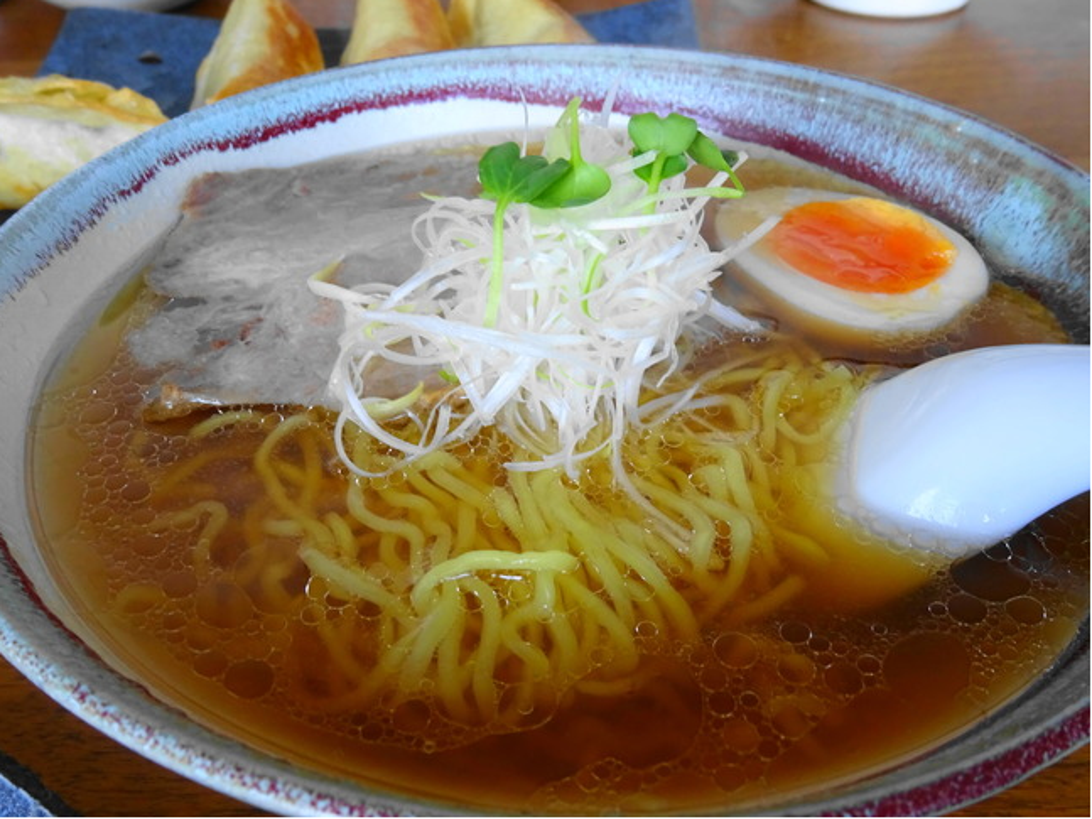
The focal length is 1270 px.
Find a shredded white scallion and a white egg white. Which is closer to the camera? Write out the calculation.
Shredded white scallion: pixel (546, 316), depth ≈ 21.7 cm
White egg white: pixel (831, 296), depth ≈ 24.9 cm
Compare the depths: 21.7 < 24.9
Answer: shredded white scallion
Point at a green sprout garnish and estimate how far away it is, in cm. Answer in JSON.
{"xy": [589, 178], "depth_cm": 21.0}
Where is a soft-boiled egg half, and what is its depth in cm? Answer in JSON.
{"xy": [851, 262], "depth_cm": 25.6}
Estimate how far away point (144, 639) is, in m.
0.191
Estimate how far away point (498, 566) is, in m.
0.202
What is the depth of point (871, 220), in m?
0.260
